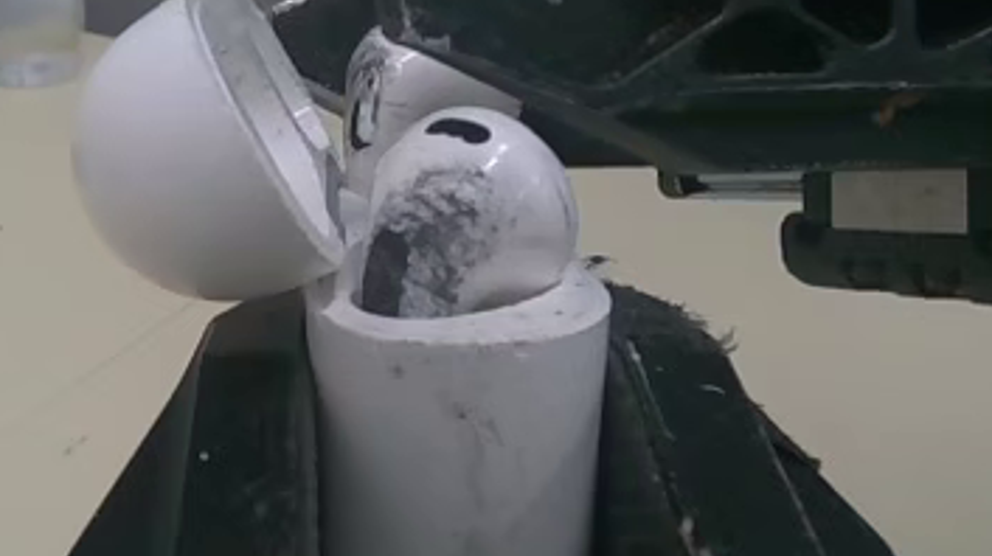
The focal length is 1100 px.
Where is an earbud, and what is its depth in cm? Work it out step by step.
Position in the image: (473, 209)
Endpoints: (369, 205), (578, 228)
Apparent size = sqrt((578 - 369)**2 + (228 - 205)**2) = 210 px
True size ~ 1.4 cm
Depth = focal length * true size / apparent size = 1100 * 1.4 / 210 = 7.3 cm
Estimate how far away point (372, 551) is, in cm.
7.4
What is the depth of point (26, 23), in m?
0.710
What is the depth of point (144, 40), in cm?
7.7
